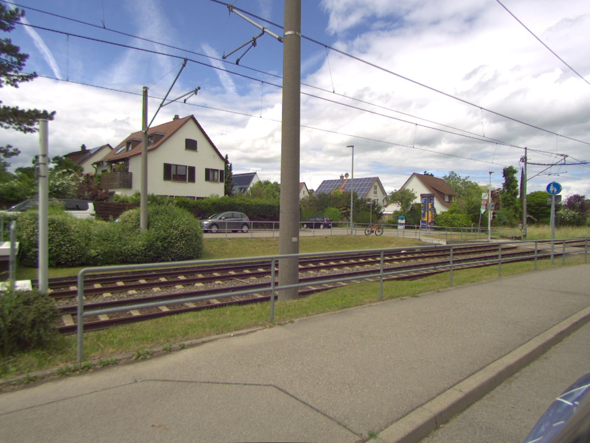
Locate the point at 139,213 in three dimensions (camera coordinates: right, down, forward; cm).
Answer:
(-678, -32, 1553)

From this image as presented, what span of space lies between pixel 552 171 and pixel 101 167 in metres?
43.5

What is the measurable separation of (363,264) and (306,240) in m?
7.11

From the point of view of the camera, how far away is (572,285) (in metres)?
8.01

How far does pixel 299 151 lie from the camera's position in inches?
273

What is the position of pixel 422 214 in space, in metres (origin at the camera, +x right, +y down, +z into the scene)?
(15.60, -0.80, 45.90)

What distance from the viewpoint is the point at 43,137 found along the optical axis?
4944mm

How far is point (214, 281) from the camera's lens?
11.5 metres

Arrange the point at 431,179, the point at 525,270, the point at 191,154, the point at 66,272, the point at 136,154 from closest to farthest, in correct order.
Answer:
the point at 525,270
the point at 66,272
the point at 136,154
the point at 191,154
the point at 431,179

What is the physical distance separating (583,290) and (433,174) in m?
61.4

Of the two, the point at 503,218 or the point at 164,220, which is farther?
the point at 503,218

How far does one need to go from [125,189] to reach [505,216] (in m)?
45.1

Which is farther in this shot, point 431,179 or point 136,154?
point 431,179

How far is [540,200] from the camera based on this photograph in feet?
188

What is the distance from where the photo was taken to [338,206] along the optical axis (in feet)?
154

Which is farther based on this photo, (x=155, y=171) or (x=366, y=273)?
(x=155, y=171)

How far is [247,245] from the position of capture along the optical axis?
19.8 m

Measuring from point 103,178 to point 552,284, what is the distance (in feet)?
103

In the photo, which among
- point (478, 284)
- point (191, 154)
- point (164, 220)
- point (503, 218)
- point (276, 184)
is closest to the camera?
point (478, 284)

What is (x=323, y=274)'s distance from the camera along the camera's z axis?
515 inches

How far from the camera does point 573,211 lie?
2522 inches

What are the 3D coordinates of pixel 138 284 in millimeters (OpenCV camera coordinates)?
(-4465, 1726, 10192)

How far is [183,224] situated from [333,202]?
3247 centimetres
